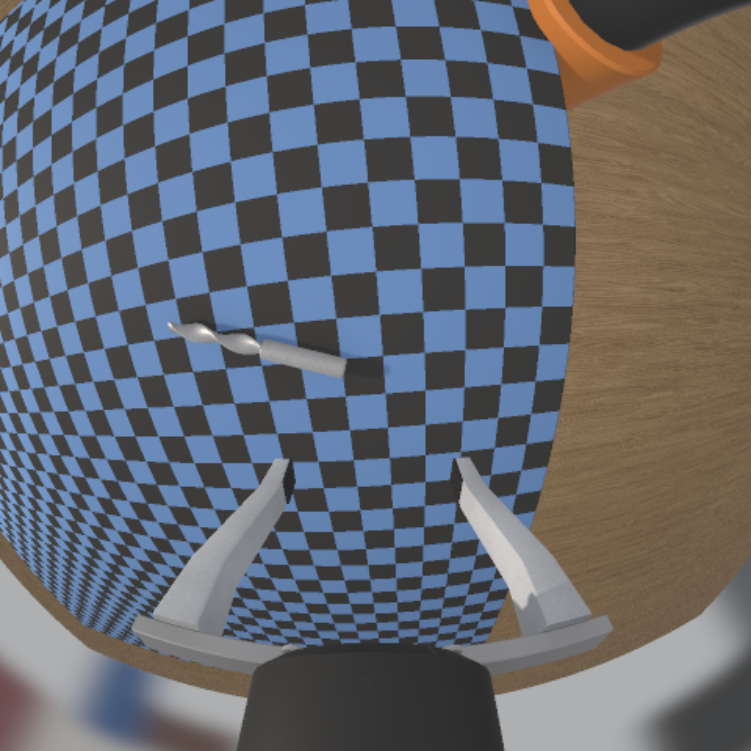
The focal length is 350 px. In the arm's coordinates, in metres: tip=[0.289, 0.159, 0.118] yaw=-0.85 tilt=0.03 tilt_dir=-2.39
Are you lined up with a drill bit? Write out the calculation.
Drill bit: pixel (265, 349)
Going straight down, the gripper lands at: (372, 403)
Gap right in the image ~ -0.056 m
Gap up in the image ~ 0.038 m
Image right, in the arm's axes = (cos(yaw), sin(yaw)) = (cos(-0.85), sin(-0.85)) = (0.660, -0.751)
Image up, in the arm's axes = (-sin(yaw), cos(yaw)) = (0.751, 0.660)
Move = gap right * image right + gap up * image up = -0.056 * (0.660, -0.751) + 0.038 * (0.751, 0.660) = (-0.008, 0.067) m
Goal = tip + move = (0.289, 0.159) + (-0.008, 0.067) = (0.281, 0.226) m
Length of the move = sqrt((-0.008)**2 + 0.067**2) = 0.067 m
Lined up (within 0.02 m)? 0.067 >= 0.02, so no
